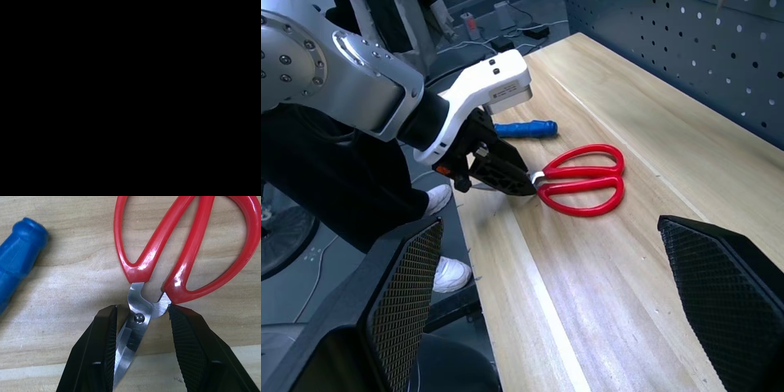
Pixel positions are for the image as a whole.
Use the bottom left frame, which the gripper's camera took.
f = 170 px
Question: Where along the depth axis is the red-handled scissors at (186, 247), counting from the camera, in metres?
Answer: It's 0.100 m away.

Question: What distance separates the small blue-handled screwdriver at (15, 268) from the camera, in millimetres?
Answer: Depth: 92 mm.

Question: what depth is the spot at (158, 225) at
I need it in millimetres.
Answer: Roughly 105 mm from the viewpoint.

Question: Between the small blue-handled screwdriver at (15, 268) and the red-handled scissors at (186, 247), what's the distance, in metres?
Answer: Estimated: 0.099 m.

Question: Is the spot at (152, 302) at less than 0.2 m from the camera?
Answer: yep

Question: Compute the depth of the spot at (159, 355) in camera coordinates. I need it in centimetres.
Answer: The camera is 10.8 cm from the spot at (159, 355).

